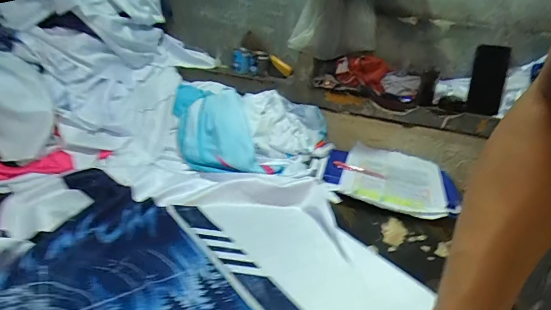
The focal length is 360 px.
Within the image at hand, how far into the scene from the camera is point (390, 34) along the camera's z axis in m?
0.93

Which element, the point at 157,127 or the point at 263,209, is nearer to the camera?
the point at 263,209

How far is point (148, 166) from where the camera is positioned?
0.77 metres

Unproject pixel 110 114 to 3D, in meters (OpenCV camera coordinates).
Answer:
(-0.372, -0.092, 0.817)

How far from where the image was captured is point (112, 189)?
66.8cm

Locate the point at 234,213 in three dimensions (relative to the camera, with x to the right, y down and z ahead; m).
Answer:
(-0.075, 0.106, 0.661)

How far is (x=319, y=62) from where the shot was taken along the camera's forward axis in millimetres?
936

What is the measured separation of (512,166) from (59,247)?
54.2 cm

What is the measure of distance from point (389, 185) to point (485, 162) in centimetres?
49.0

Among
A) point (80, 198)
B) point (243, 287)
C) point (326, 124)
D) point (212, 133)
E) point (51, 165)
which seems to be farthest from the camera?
point (326, 124)

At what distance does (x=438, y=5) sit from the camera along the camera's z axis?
89.2 centimetres

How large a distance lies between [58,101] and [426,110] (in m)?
0.82

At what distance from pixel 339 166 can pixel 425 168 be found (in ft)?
0.70

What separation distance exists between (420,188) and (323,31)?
1.405 feet

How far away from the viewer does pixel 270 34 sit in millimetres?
980

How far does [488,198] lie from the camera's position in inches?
12.16

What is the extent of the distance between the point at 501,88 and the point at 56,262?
0.98 m

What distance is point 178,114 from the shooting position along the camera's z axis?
0.87 meters

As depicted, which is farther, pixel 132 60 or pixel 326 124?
pixel 326 124

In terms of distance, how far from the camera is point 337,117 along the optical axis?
958 mm

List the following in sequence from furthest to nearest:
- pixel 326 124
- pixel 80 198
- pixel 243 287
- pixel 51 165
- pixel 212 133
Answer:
1. pixel 326 124
2. pixel 212 133
3. pixel 51 165
4. pixel 80 198
5. pixel 243 287

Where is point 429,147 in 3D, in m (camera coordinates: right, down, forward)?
(0.394, -0.020, 0.925)

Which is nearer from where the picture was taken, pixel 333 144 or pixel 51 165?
pixel 51 165
